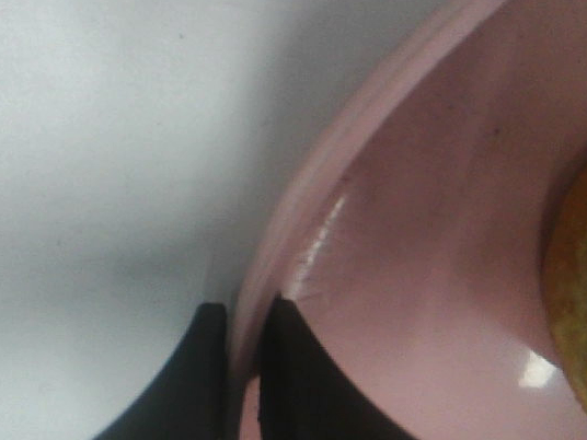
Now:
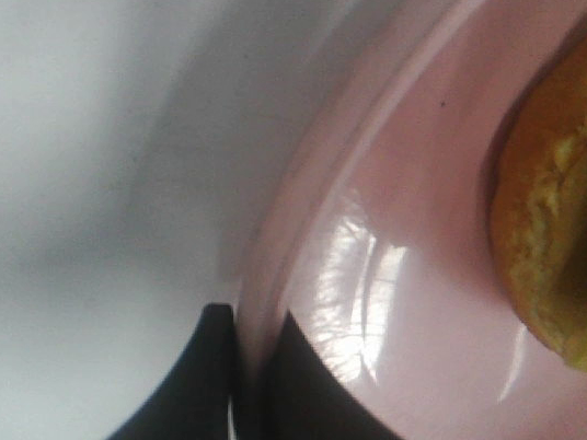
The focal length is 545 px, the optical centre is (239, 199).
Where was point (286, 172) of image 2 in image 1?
[232, 244]
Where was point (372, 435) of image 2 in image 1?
on the gripper
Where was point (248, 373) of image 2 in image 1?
on the gripper
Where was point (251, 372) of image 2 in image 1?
on the gripper
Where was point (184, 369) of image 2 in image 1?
on the gripper
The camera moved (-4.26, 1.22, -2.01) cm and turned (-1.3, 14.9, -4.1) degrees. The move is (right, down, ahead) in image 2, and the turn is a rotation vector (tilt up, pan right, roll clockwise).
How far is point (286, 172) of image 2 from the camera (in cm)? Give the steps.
In image 1: (232, 244)
Lens distortion: small
With the camera's turn undone = (232, 244) rotated by (1.3, -14.9, 4.1) degrees = (84, 227)
Shift in x = 84 - 286 = -202 px
Pixels from centre = 84 - 239 = -155 px
Depth = (focal length · move right - pixels from centre · move ahead) / shift = (545 · (-4.26) - (-155) · (-2.01)) / (-202) = (-2321.7 - 311.55) / (-202) = -2633.25 / (-202) = 13.0 cm
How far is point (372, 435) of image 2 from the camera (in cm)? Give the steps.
In image 1: it moves with the camera, so can't triangulate
Estimated depth ≈ 7.1 cm
